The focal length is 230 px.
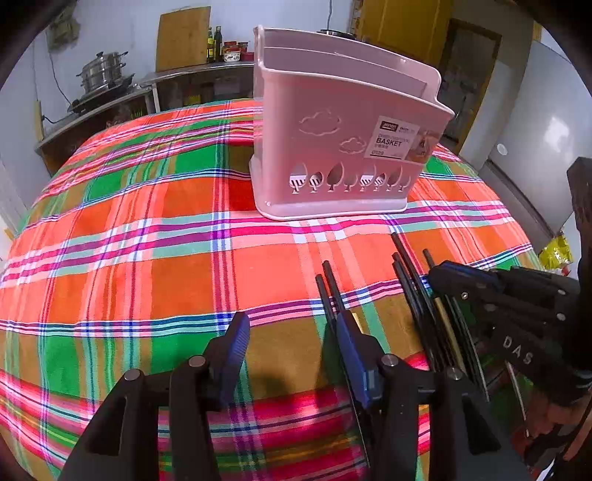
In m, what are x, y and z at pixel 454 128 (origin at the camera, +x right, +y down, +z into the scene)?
(2.627, -2.114, 2.547)

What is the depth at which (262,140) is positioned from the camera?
0.435ft

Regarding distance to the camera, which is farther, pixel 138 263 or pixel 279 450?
pixel 138 263

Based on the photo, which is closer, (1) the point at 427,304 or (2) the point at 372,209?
(1) the point at 427,304

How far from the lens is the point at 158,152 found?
0.209 metres

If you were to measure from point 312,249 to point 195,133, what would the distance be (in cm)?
21.7

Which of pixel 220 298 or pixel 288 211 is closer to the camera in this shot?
pixel 220 298

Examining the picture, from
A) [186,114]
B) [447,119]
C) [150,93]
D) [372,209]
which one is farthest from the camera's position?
[150,93]

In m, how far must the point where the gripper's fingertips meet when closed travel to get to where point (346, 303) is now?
0.034

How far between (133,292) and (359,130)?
0.180m

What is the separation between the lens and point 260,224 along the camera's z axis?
166 millimetres

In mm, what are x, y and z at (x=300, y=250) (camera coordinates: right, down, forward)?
(5, -6, 156)

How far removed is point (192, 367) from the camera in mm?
71

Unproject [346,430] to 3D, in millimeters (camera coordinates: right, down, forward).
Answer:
(28, 91, 93)

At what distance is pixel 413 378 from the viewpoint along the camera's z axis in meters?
0.063

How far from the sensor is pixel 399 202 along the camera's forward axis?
193 millimetres

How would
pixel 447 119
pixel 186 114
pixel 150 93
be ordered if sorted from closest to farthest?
1. pixel 447 119
2. pixel 186 114
3. pixel 150 93

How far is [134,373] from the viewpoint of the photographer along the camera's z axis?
0.207 ft

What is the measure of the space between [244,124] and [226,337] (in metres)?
0.260

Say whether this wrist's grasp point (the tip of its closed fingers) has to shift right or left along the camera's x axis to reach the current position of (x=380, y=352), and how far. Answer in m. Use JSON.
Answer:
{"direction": "right", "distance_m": 0.035}

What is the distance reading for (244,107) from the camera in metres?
0.346

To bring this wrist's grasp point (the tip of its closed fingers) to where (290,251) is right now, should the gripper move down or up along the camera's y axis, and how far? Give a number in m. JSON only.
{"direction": "up", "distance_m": 0.040}

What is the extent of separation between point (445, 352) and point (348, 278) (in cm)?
8.7

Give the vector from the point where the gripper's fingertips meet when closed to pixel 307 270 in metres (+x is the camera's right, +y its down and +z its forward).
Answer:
(0.009, -0.027, 0.017)

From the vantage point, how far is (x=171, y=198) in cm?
17.0

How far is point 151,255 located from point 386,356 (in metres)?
0.154
